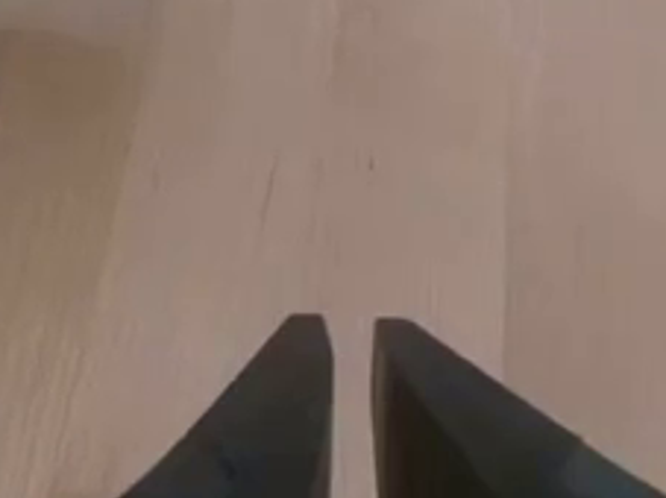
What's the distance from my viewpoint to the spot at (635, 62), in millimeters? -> 259 millimeters
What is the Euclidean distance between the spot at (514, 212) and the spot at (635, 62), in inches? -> 2.4 inches
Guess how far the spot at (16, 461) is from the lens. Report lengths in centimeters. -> 19.5 centimeters
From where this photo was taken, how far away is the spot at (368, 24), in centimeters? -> 25.5 centimeters
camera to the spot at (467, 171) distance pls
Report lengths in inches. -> 9.4 inches
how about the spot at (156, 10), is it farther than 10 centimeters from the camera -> Yes
